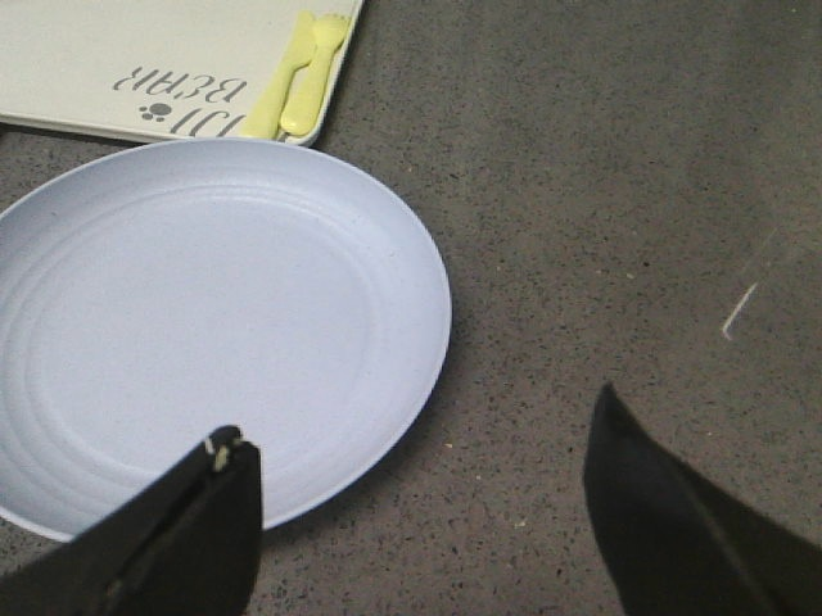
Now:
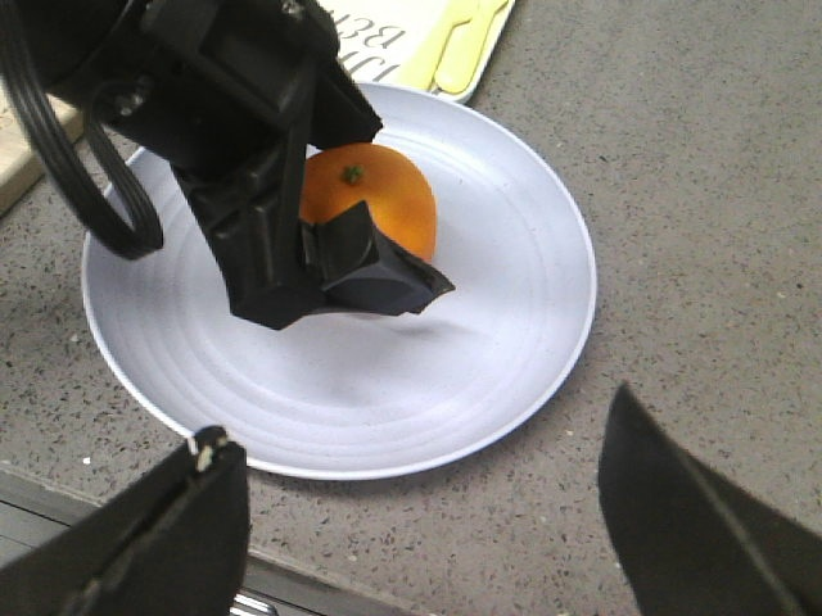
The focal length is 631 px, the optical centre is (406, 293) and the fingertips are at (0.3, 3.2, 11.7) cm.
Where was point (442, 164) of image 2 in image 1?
[296, 207]
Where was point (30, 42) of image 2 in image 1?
out of view
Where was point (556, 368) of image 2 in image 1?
[423, 386]
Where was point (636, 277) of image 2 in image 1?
[496, 283]
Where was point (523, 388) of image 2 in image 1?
[397, 410]
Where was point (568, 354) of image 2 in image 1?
[431, 371]
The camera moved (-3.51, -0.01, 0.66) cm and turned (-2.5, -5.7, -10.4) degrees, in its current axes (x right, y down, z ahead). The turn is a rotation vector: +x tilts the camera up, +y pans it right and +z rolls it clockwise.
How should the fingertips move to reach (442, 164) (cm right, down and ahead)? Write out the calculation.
Same point in image 1: (296, 207)
Lens distortion: small
Corrected for the turn = (296, 207) rotated by (2.5, 5.7, 10.4) degrees = (379, 167)
Shift in x = 379 - 442 = -63 px
Pixels from centre = 379 - 406 = -27 px
Depth = (focal length × move right - pixels from centre × move ahead) / shift = (631 × (-3.51) - (-27) × 0.66) / (-63) = (-2214.81 - (-17.82)) / (-63) = -2196.99 / (-63) = 34.9 cm
Right of the camera = (x - centre x) × depth / focal length = (442 - 406) × 34.9 / 631 = 2.0 cm
Down from the camera = (y - centre y) × depth / focal length = (164 - 293) × 34.9 / 631 = -7.1 cm
From the fingertips = (right, down, depth) - fingertips = (2.0, -7.1, 34.9) - (0.3, 3.2, 11.7) = (1.7, -10.3, 23.2) cm
Between the fingers? no
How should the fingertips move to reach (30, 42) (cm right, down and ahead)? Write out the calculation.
Same point in image 1: out of view, so can't triangulate
Depth ≈ 15.8 cm
Right of the camera = (x - centre x) × depth / focal length = (30 - 406) × 15.8 / 631 = -9.4 cm
Down from the camera = (y - centre y) × depth / focal length = (42 - 293) × 15.8 / 631 = -6.3 cm
From the fingertips = (right, down, depth) - fingertips = (-9.4, -6.3, 15.8) - (0.3, 3.2, 11.7) = (-9.7, -9.5, 4.1) cm
Between the fingers? no
